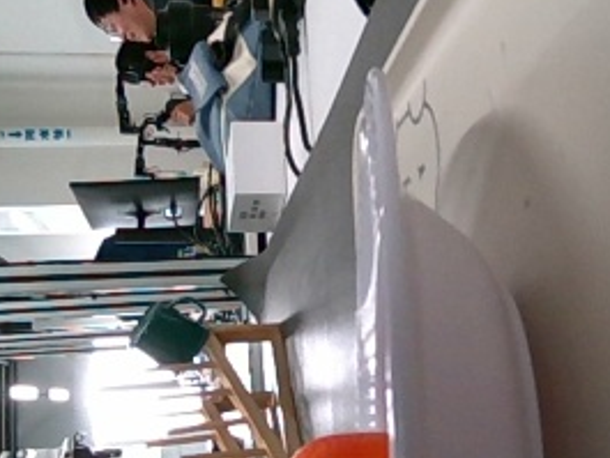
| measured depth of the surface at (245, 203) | 1123 mm |
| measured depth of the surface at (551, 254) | 217 mm |
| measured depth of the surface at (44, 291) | 1409 mm |
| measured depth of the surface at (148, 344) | 1096 mm |
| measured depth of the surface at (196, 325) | 1116 mm |
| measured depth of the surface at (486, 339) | 178 mm |
